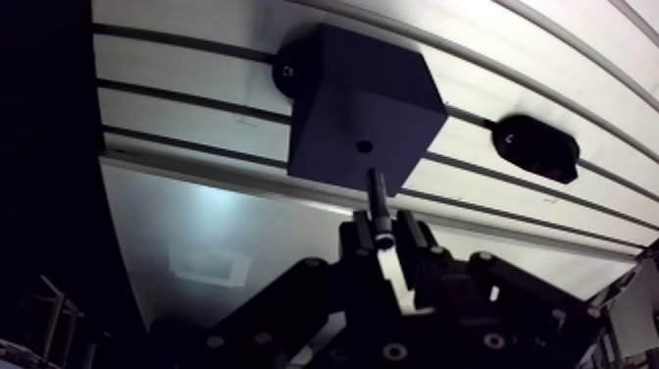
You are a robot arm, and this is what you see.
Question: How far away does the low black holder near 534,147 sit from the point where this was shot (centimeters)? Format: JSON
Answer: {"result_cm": 27.8}

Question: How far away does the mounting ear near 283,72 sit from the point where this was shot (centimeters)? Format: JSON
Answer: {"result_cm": 24.4}

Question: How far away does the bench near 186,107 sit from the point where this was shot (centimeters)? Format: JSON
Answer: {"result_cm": 28.1}

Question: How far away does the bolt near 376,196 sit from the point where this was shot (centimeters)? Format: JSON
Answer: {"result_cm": 18.4}

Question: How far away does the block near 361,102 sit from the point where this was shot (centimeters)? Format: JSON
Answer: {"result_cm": 19.4}

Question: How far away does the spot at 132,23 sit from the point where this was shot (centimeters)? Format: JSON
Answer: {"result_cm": 22.1}

